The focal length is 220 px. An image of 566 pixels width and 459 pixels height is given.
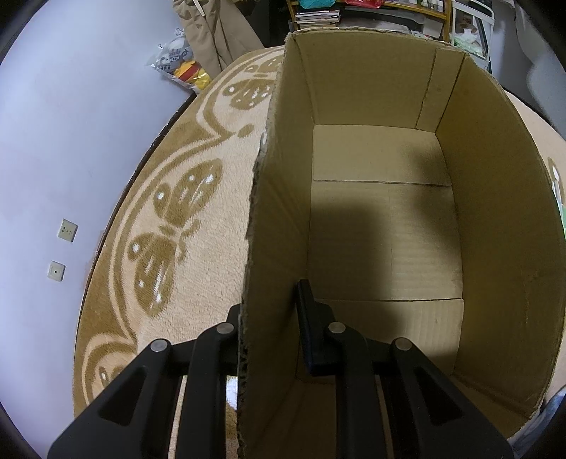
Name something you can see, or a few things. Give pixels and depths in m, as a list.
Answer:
- cardboard box (386, 218): 0.160 m

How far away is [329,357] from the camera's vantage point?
6.6 cm

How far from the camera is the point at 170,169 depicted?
269mm

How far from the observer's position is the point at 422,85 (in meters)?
0.122

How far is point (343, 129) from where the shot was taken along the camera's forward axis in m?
0.196

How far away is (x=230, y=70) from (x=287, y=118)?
400 mm

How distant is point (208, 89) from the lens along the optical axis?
0.344m

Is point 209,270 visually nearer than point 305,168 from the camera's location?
No

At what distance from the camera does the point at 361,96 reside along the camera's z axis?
0.156m

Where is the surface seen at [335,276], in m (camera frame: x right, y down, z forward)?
(0.040, 0.034, 0.156)

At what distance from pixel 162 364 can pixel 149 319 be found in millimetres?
186

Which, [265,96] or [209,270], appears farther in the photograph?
[265,96]

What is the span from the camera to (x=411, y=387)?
0.044 m

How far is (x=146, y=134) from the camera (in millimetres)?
855

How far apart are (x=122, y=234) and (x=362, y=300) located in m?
0.311

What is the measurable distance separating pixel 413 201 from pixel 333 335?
0.465 ft

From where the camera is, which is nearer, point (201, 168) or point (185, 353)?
point (185, 353)

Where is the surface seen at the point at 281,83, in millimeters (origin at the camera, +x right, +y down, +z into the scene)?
(1, -70, 87)
